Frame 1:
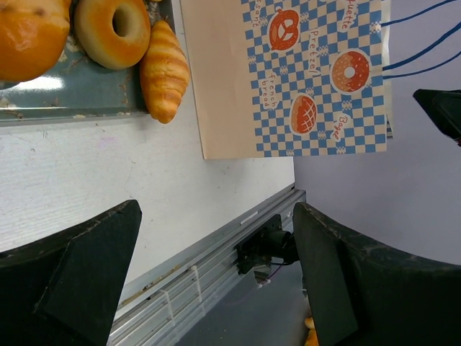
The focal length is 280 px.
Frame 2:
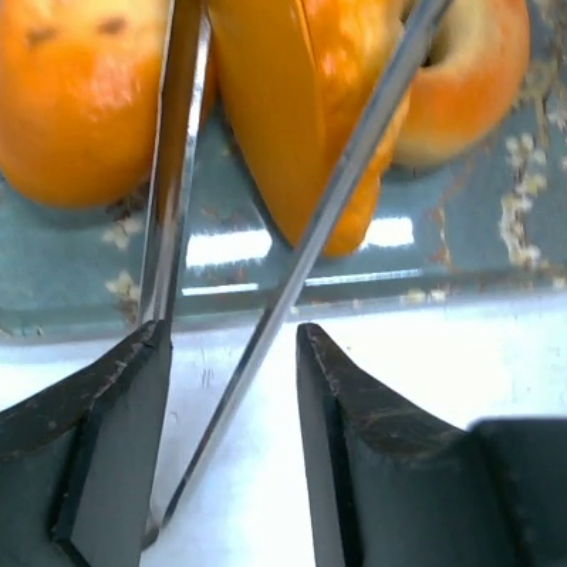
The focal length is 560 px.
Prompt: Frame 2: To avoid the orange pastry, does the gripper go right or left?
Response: right

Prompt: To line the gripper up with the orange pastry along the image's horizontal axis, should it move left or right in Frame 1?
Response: left

